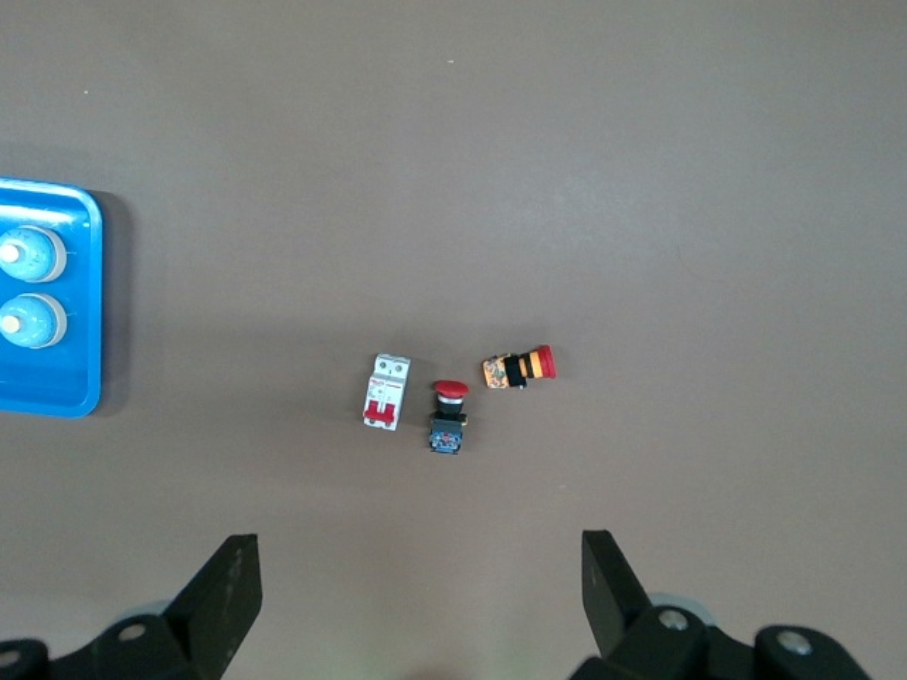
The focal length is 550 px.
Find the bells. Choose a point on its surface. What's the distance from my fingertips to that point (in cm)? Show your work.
Where the fingertips would meet: pixel (420, 541), depth ≈ 16.4 cm
Bells: pixel (26, 257), depth ≈ 59.1 cm
Forward = object depth - fingertip depth = 59.1 - 16.4 = 42.7 cm
Right of the fingertips ≈ -45.8 cm
Down from the fingertips ≈ -15.2 cm
Distance = sqrt(forward^2 + right^2 + down^2) = sqrt(42.7^2 + (-45.8)^2 + (-15.2)^2) = 64.4 cm
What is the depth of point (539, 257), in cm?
61.1
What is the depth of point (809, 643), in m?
0.09
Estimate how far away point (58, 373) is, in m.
0.65
